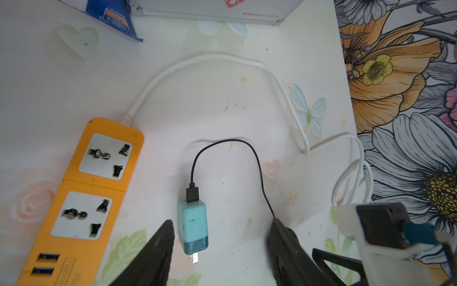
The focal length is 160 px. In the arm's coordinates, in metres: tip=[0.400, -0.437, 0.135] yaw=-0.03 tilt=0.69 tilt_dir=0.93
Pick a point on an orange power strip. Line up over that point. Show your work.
Orange power strip: at (64, 259)
Where the gripper would land: (186, 191)
Gap right in the picture ≈ -0.102 m
Gap up in the picture ≈ -0.041 m
Picture right, in the arm's axes = (cos(yaw), sin(yaw)) = (cos(-0.03), sin(-0.03)) = (1.000, -0.030)
Picture up, in the arm's axes = (-sin(yaw), cos(yaw)) = (0.030, 1.000)
Move = gap right · picture right + gap up · picture up = -0.102 · (1.000, -0.030) + (-0.041) · (0.030, 1.000) = (-0.103, -0.038) m
Goal = tip + move = (0.400, -0.437) + (-0.103, -0.038) = (0.297, -0.475) m
Length of the move = √((-0.103)² + (-0.038)²) = 0.110 m
Lined up before the move (within 0.02 m)? 0.110 ≥ 0.02, so no
